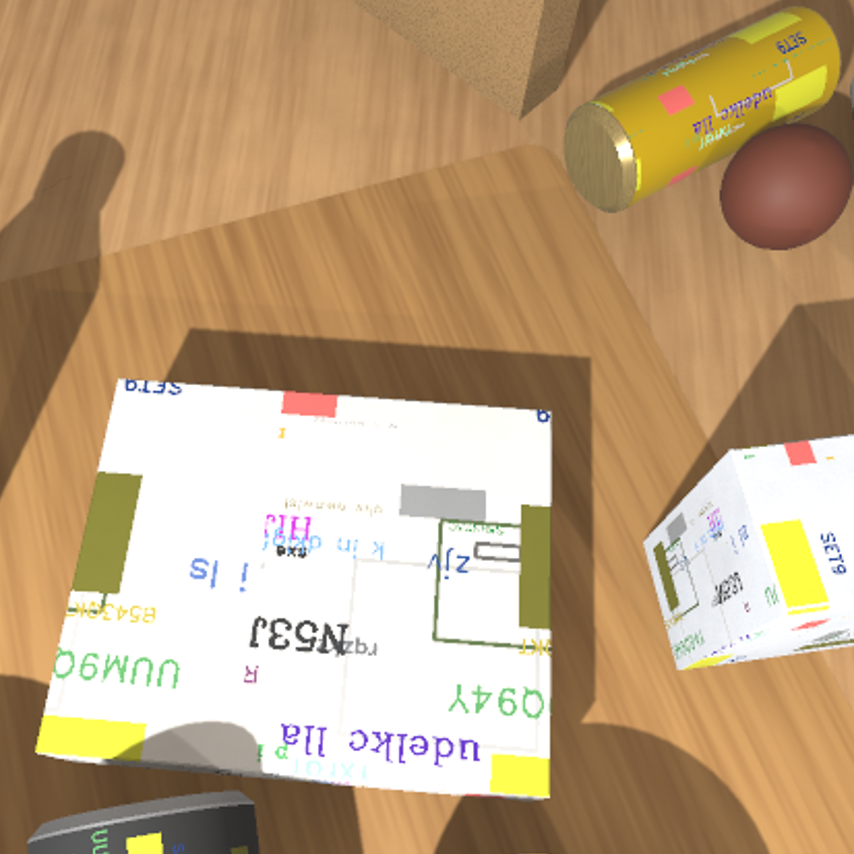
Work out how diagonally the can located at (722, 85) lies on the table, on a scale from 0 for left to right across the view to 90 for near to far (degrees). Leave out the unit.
32
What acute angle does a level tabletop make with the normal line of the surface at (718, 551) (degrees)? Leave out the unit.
0
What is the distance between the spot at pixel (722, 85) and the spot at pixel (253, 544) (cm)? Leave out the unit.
30.5
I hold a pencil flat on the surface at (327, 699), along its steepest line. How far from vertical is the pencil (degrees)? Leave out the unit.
90
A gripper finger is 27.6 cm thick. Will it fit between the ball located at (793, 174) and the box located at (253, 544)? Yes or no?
no
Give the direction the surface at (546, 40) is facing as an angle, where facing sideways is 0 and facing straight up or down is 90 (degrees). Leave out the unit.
1
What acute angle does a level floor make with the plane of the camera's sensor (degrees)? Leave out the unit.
26
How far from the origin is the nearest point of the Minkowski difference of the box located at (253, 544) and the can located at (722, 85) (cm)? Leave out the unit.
13.0
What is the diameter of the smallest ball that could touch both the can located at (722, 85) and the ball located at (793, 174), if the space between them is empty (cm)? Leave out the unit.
0.5
